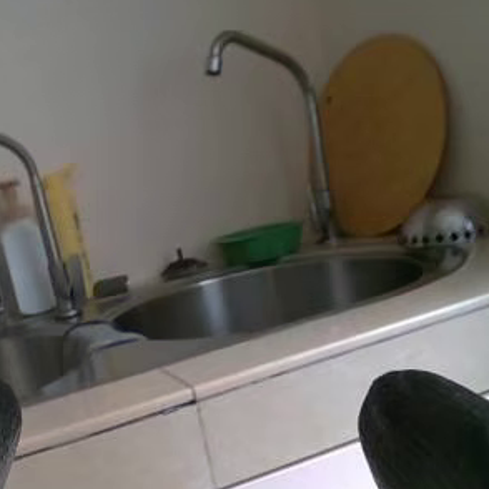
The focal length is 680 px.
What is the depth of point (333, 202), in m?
1.036
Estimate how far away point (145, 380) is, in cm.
51.9
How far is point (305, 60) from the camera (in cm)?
107.1
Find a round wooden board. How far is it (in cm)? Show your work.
Location: (385, 132)
Edges: (385, 35), (385, 233)
Span in pixels = 233 - 35 = 198 px
Actual span ≈ 27.1 cm
Distance = focal length × actual span / span in pixels = 680 × 27.1 / 198 = 93.1 cm
